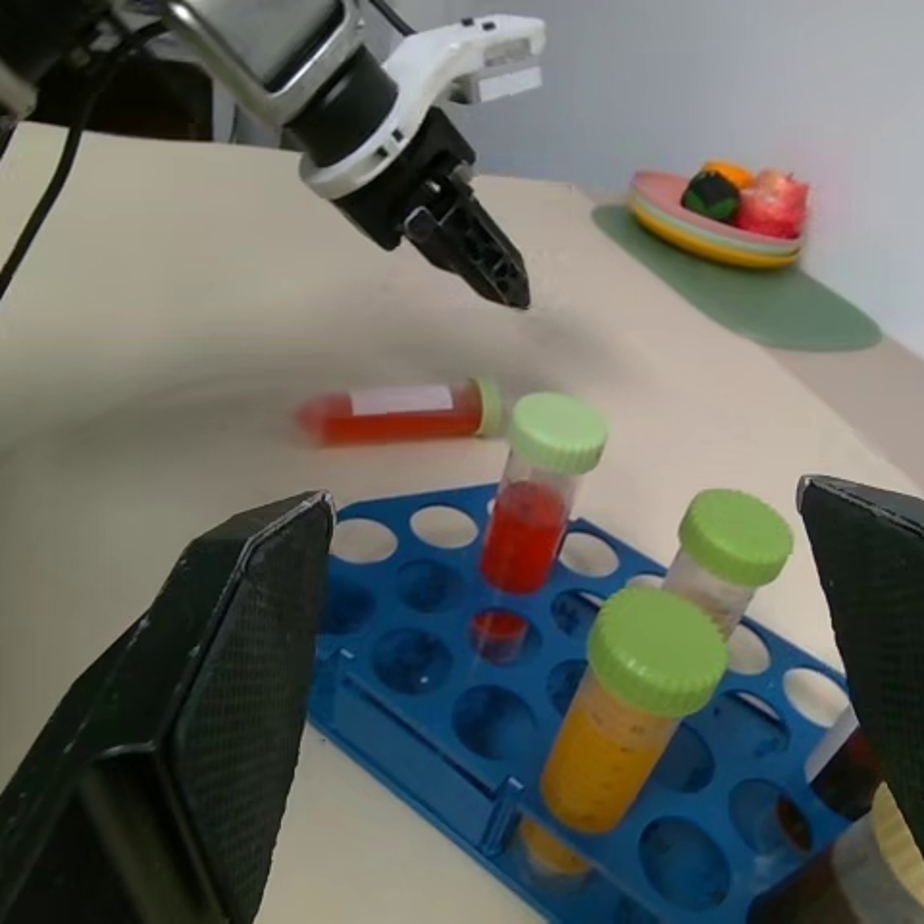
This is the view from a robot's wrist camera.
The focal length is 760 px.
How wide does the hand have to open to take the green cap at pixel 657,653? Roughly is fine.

~32 millimetres

